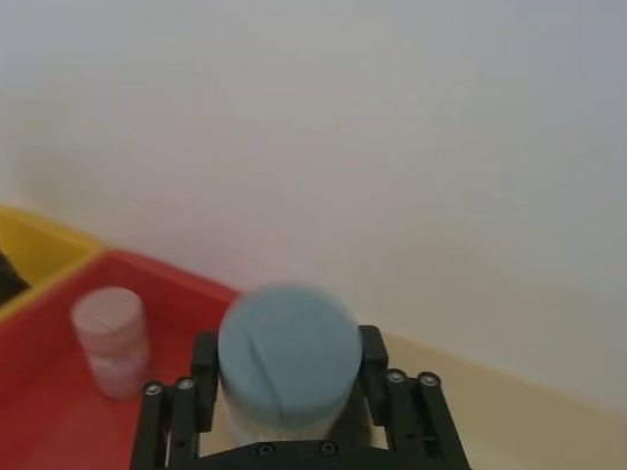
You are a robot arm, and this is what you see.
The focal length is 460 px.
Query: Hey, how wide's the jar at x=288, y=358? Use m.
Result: roughly 0.050 m
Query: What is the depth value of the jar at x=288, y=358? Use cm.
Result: roughly 15.9 cm
